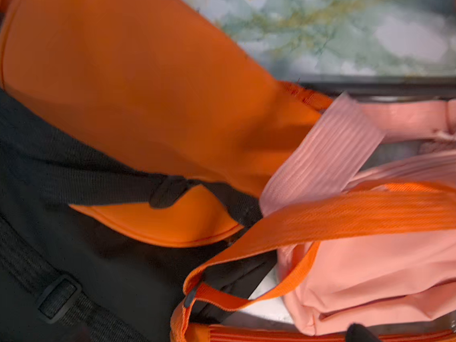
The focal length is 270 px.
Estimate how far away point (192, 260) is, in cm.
22.7
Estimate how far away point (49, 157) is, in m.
0.183
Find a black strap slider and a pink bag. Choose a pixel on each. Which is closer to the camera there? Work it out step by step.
Black strap slider: at (61, 294), depth ≈ 21.3 cm
Pink bag: at (408, 277), depth ≈ 26.3 cm
Compare the depths: 21.3 < 26.3
Closer: black strap slider
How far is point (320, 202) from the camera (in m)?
0.177
